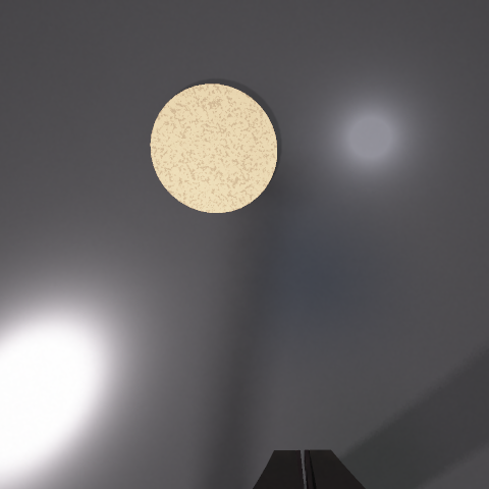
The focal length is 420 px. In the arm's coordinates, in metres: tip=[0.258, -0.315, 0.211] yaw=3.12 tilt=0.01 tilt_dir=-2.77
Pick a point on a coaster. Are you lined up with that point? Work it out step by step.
Coaster: pixel (213, 148)
Spot straight below the gripper: (277, 240)
Offset right in the image ≈ -0.050 m
Offset up in the image ≈ 0.075 m
Image right, in the arm's axes = (cos(yaw), sin(yaw)) = (cos(3.12), sin(3.12)) = (-1.000, 0.022)
Image up, in the arm's axes = (-sin(yaw), cos(yaw)) = (-0.022, -1.000)
Move = offset right × image right + offset up × image up = -0.050 × (-1.000, 0.022) + 0.075 × (-0.022, -1.000) = (0.048, -0.076) m
New position = tip + move = (0.258, -0.315) + (0.048, -0.076) = (0.306, -0.391) m
Length of the move = √(0.048² + (-0.076)²) = 0.090 m
Lined up (within 0.02 m)? 0.090 ≥ 0.02, so no
